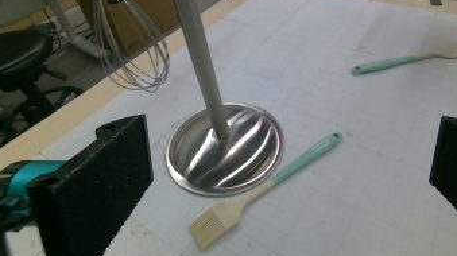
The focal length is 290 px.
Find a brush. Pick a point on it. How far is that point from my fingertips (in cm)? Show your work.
Where the fingertips would meet: pixel (286, 129), depth ≈ 11.4 cm
Brush: pixel (219, 220), depth ≈ 29.1 cm
Forward = object depth - fingertip depth = 29.1 - 11.4 = 17.7 cm
Right of the fingertips ≈ -5.2 cm
Down from the fingertips ≈ 10.2 cm
Total distance = √(forward² + right² + down²) = √(17.7² + (-5.2)² + 10.2²) = 21.1 cm
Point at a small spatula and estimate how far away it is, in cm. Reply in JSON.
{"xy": [453, 50], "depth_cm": 46.6}
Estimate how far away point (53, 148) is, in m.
0.385
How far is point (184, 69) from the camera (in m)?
0.494
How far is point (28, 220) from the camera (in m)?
0.066
